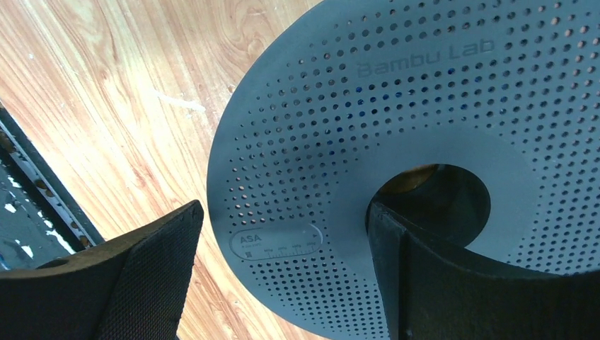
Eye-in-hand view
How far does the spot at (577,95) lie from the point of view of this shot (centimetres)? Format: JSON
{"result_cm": 10.8}

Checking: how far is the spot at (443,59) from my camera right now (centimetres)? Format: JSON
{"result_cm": 10.5}

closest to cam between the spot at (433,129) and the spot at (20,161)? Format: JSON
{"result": "spot at (433,129)"}

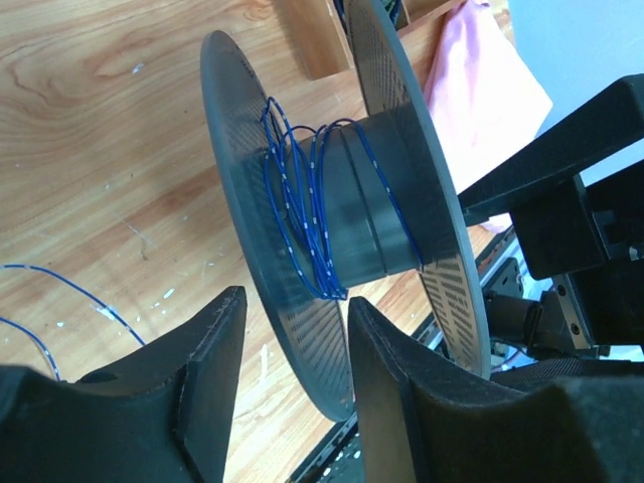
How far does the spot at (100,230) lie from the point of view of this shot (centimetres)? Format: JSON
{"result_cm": 26.7}

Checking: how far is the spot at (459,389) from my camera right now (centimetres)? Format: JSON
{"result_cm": 7.0}

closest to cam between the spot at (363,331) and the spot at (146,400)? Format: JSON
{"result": "spot at (146,400)"}

